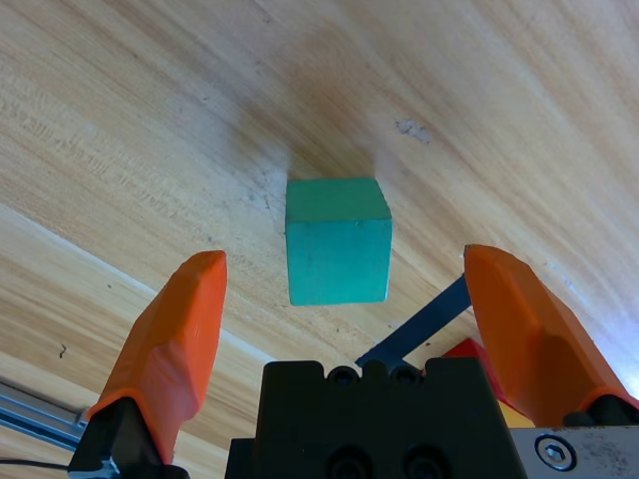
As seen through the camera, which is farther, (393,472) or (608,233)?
(608,233)

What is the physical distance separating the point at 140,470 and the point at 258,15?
0.491ft

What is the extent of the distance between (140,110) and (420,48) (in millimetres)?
115

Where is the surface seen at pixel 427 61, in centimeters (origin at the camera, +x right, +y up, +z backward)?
(4.3, 7.1, -16.7)

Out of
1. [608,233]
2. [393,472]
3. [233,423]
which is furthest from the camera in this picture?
[233,423]

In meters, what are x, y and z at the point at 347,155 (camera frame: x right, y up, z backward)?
(0.012, 0.037, -0.186)

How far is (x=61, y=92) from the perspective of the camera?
16.6 centimetres

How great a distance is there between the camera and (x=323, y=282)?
0.170 metres

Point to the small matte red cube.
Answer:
(472, 350)

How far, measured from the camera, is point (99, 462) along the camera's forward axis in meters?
0.072

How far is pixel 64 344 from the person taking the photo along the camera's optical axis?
0.234 meters

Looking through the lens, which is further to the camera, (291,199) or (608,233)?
(608,233)

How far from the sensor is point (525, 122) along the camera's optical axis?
181mm

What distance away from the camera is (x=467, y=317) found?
237mm

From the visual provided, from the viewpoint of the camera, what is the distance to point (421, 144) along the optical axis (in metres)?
0.185

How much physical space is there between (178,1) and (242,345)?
0.172m

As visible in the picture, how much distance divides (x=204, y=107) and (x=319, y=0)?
0.199 feet

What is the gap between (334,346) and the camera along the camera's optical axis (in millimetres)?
244
